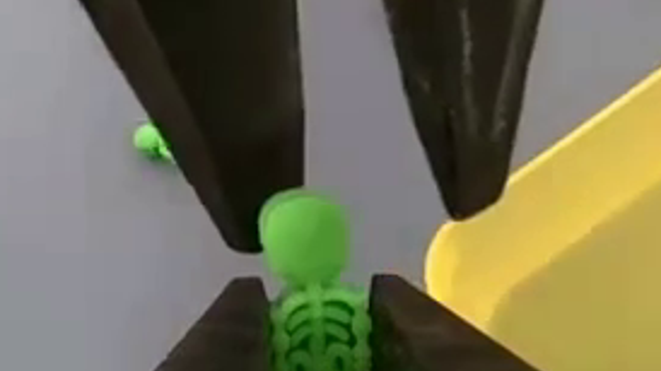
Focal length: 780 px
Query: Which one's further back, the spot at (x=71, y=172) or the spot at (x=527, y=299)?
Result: The spot at (x=71, y=172)
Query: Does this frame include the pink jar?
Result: No
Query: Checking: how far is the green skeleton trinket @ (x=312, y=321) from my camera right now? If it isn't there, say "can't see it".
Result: About 4 in
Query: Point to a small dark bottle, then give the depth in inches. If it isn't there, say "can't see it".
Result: can't see it
